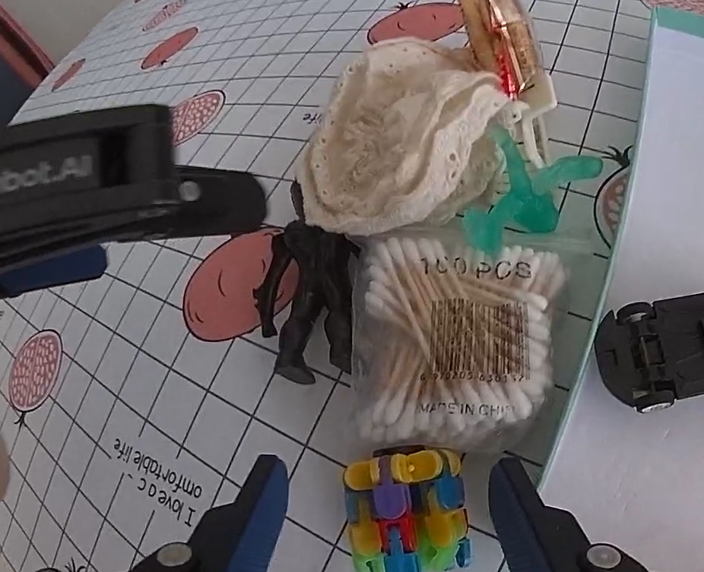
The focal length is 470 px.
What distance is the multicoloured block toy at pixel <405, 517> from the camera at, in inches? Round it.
5 in
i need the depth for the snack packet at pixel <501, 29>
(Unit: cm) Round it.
14 cm
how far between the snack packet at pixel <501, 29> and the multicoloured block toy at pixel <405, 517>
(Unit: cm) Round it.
16 cm
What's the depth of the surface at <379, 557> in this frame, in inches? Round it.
5 in
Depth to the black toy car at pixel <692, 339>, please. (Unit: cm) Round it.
12 cm
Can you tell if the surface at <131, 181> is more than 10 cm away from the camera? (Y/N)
N
